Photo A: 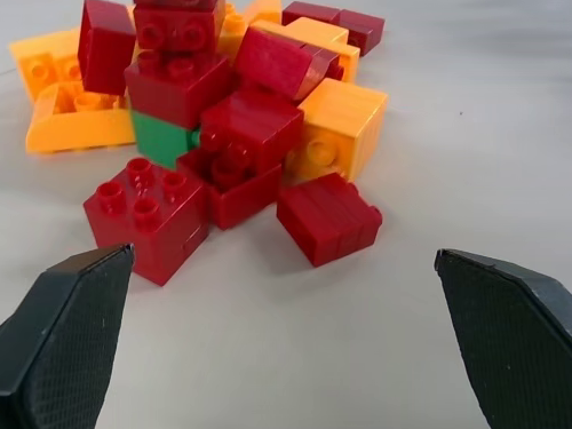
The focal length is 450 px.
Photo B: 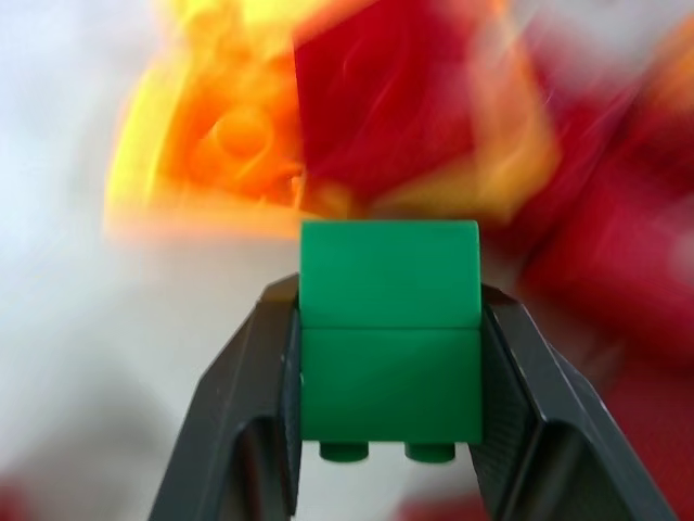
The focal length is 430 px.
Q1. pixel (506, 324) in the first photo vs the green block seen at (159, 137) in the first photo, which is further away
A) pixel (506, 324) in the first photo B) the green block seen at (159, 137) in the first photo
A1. B

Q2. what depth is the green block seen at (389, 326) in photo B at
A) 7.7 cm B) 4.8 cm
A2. A

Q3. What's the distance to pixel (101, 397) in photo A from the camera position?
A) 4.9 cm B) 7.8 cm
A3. B

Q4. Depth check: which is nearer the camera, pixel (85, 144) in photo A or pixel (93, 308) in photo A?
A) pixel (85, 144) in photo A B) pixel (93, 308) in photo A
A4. B

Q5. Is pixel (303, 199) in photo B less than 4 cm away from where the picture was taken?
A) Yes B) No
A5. B

